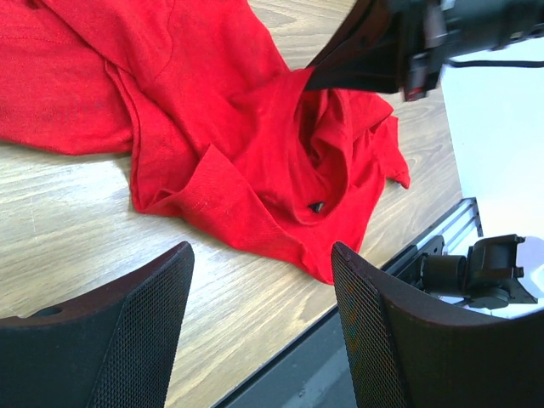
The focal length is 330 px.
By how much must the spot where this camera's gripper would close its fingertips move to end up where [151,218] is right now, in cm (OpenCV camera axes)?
(-8.3, -1.1, 9.2)

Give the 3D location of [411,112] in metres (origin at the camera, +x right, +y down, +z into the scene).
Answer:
(0.235, -0.163, 0.564)

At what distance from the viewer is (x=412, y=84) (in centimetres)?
23.0

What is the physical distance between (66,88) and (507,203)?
790 mm

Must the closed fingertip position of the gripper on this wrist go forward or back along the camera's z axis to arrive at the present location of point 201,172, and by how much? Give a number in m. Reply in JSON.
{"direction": "forward", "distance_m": 0.077}

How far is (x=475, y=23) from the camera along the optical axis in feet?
0.623

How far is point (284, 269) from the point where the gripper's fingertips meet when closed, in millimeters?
186

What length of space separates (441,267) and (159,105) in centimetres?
44.6

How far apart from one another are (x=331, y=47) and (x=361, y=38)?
0.032 m

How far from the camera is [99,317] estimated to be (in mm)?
72

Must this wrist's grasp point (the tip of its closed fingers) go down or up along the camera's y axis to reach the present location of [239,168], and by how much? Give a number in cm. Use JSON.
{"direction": "up", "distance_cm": 4.9}

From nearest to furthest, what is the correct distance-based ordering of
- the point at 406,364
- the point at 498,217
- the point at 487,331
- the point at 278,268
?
the point at 487,331
the point at 406,364
the point at 278,268
the point at 498,217

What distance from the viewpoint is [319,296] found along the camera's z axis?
362 millimetres

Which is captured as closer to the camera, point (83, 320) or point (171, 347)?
point (83, 320)

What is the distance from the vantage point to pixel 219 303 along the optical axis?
0.903 feet

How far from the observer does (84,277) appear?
209mm

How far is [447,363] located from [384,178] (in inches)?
16.18

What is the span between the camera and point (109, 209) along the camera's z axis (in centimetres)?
22.2

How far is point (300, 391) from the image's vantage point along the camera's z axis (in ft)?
1.084

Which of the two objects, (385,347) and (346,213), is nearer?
(385,347)

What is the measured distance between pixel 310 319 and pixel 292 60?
27.9cm

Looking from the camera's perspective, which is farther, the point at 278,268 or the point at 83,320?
the point at 278,268

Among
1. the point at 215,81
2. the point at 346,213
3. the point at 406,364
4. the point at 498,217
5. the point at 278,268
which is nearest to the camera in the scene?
the point at 406,364

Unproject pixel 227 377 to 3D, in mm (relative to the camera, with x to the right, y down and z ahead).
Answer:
(-39, 141, 275)

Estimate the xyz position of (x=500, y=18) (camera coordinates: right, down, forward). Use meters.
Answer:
(0.128, -0.108, 0.187)

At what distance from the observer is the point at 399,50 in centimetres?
21.2

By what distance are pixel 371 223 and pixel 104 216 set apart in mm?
333
